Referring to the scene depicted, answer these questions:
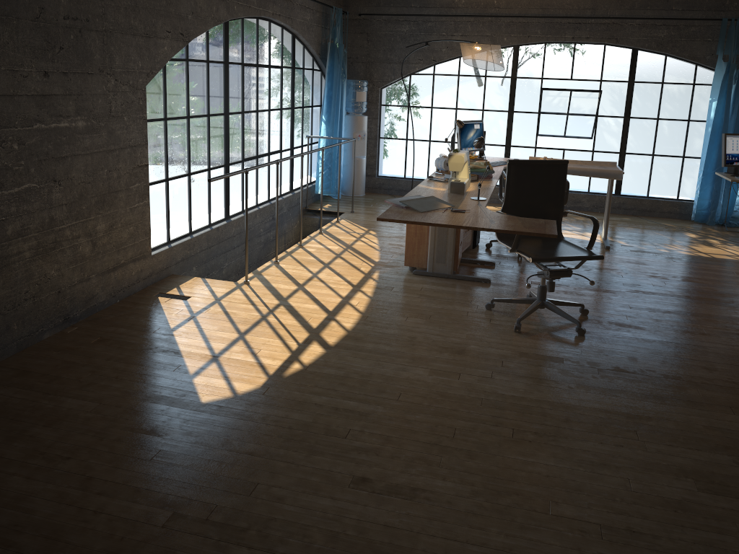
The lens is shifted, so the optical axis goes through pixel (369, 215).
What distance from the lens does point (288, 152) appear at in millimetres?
22862

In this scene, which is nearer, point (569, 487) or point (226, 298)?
point (569, 487)

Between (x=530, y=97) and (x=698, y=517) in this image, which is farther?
(x=530, y=97)

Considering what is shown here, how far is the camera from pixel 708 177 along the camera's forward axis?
7.28 meters

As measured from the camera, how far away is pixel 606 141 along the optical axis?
18242 mm

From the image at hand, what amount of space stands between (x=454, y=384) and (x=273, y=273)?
2093 mm

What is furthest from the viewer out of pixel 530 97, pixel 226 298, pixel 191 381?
pixel 530 97

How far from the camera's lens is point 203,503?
224 cm

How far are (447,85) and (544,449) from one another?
2175 centimetres

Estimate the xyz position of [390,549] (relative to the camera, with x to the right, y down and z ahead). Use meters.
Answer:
(0.07, 1.08, 2.06)

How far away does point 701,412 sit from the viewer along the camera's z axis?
302 cm

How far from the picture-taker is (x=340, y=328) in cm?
386

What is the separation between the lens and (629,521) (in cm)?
223

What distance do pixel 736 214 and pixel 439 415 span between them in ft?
19.5

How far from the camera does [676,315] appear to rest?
4.31m

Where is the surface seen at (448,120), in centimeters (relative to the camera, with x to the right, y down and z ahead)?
(285, -341, 2300)

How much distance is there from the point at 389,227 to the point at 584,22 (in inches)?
135

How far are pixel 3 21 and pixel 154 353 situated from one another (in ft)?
5.96

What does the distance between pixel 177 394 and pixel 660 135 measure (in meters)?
17.0

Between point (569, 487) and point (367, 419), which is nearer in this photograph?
point (569, 487)

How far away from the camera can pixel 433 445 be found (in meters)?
2.65

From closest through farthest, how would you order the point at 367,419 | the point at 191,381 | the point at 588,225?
the point at 367,419 → the point at 191,381 → the point at 588,225

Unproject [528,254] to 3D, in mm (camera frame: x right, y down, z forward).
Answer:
(963, 241, 3853)
